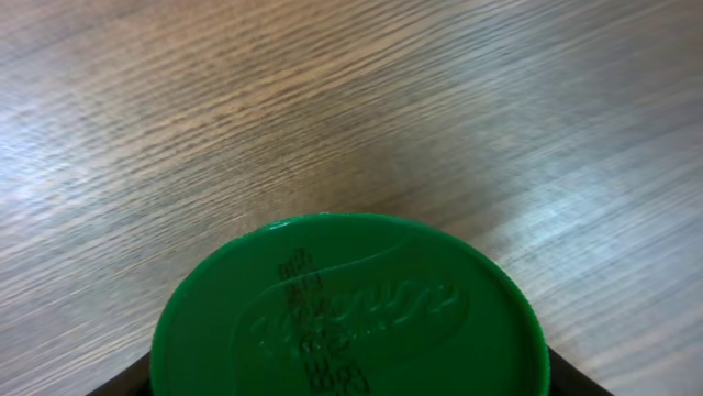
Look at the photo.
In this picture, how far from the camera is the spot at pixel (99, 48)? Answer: About 0.130 m
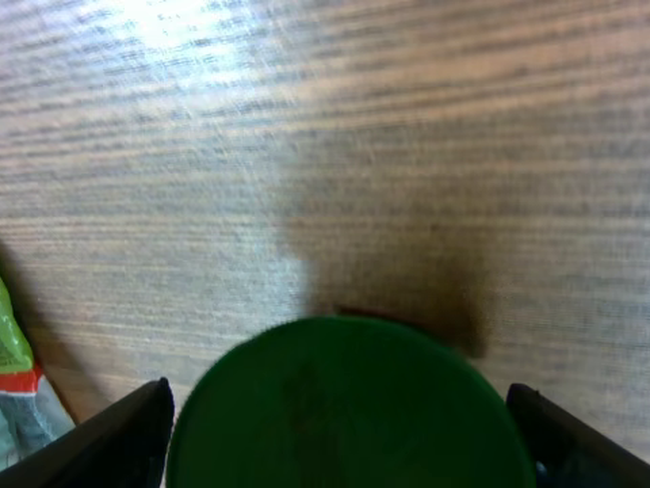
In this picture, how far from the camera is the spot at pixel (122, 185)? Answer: About 0.115 m
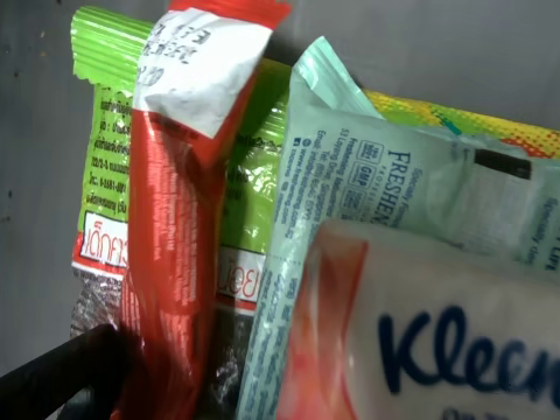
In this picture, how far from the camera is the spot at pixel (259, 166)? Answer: About 0.089 m
